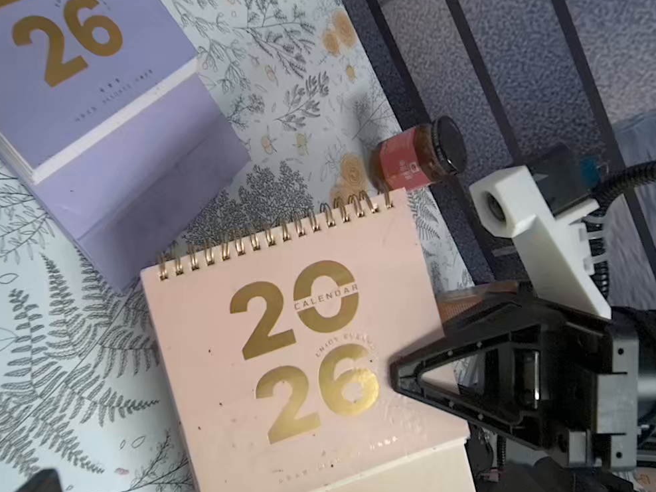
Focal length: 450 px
The z-distance from the camera to pixel <313, 151> is 42.9 cm.
Pixel <584, 428> has a depth from the camera of 23.4 cm.
The distance of pixel <614, 435> from pixel <313, 151> is about 30.1 cm.
